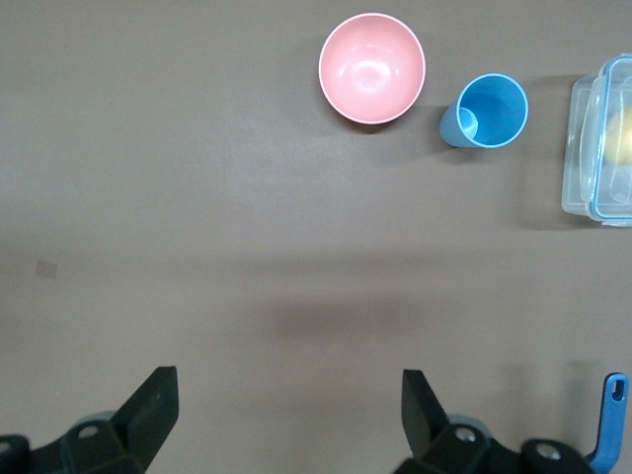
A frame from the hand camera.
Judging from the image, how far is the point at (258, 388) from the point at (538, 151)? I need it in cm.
54.1cm
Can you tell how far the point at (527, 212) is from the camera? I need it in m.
0.553m
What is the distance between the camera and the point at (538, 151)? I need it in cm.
54.4cm
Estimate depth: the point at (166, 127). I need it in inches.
21.1in
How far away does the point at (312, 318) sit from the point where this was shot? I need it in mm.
569mm
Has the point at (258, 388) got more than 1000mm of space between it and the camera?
no
